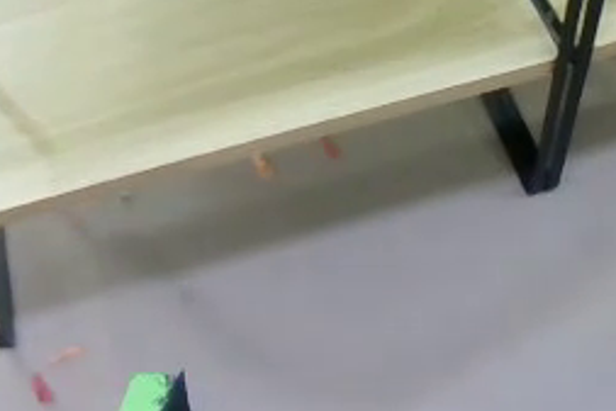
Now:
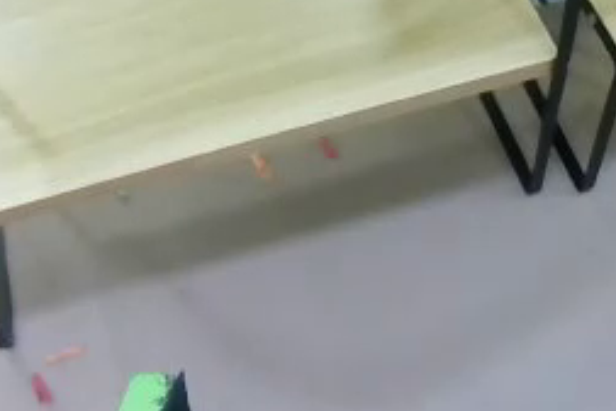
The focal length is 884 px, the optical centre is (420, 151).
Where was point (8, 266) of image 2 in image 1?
[9, 266]
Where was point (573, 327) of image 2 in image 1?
[573, 327]
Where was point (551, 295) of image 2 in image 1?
[551, 295]
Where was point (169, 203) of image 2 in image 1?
[170, 202]
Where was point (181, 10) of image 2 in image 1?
[182, 10]
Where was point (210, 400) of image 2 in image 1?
[210, 399]
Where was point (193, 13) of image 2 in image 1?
[194, 13]
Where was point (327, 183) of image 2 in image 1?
[328, 183]
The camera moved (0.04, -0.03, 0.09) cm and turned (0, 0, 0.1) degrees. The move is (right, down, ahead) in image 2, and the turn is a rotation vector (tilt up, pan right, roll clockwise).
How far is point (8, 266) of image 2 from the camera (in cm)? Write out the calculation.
Same point in image 1: (9, 266)
Lens distortion: too large to triangulate
Depth ≈ 61.2 cm
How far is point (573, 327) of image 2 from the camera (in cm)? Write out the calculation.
Same point in image 1: (573, 327)
Lens distortion: small
With the camera's turn undone = (573, 327) rotated by (0, 0, -0.1) degrees = (573, 327)
Parallax in x = 573 − 573 = 0 px, too small to triangulate
Depth ≈ 59.5 cm
